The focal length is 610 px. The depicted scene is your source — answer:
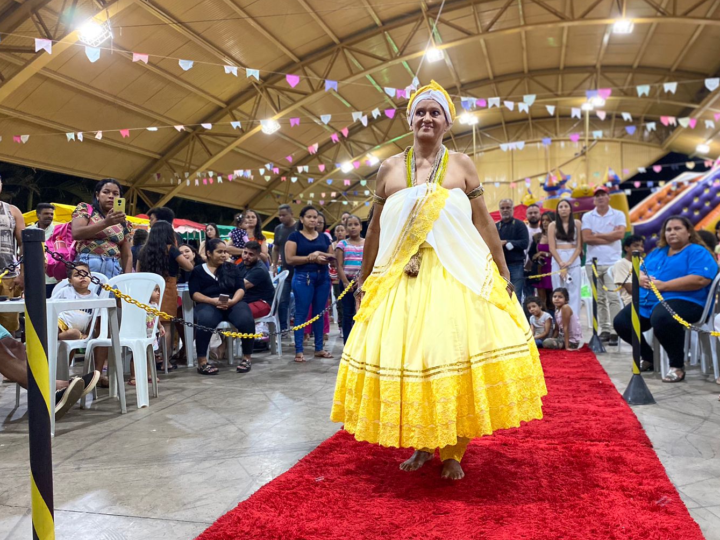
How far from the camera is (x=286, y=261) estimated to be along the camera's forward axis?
597cm

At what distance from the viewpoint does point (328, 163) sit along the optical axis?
21.6m

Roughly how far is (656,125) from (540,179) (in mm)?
4411

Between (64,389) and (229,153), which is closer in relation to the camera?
(64,389)

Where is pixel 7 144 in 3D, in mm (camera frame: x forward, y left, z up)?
(12878, 7344, 2606)

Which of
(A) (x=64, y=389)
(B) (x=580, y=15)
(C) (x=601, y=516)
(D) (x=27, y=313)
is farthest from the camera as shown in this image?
(B) (x=580, y=15)

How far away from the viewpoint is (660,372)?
5012 millimetres

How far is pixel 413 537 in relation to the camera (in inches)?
78.2

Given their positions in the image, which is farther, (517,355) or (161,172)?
(161,172)

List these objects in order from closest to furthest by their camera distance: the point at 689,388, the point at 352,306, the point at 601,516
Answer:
the point at 601,516 → the point at 689,388 → the point at 352,306

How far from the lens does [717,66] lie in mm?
15602

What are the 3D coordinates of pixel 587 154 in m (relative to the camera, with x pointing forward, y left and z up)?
(21.97, -8.30, 4.19)

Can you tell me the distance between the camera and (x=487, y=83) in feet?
56.8

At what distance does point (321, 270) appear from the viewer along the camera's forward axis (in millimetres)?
6054

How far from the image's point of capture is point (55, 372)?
358cm

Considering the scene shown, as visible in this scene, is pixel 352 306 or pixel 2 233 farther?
pixel 352 306

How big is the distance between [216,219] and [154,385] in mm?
17723

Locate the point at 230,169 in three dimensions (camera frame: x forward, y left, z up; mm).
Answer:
(18604, 3928, 3062)

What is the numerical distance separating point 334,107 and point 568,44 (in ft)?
20.9

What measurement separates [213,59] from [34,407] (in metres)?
12.1

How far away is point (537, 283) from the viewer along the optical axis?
717 centimetres

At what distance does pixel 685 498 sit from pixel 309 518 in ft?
4.65

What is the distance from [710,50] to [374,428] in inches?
635
